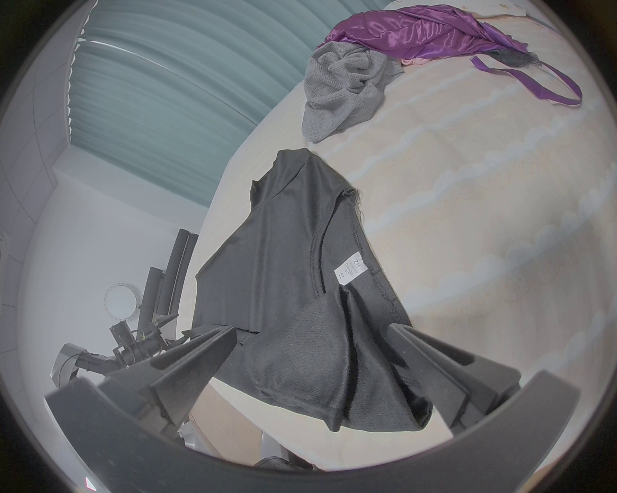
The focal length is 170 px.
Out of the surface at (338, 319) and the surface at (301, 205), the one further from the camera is the surface at (301, 205).
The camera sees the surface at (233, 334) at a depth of 9 cm.
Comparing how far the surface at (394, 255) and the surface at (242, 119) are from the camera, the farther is the surface at (242, 119).
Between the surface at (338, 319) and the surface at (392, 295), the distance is 5 cm.
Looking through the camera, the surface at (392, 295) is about 12 cm away.
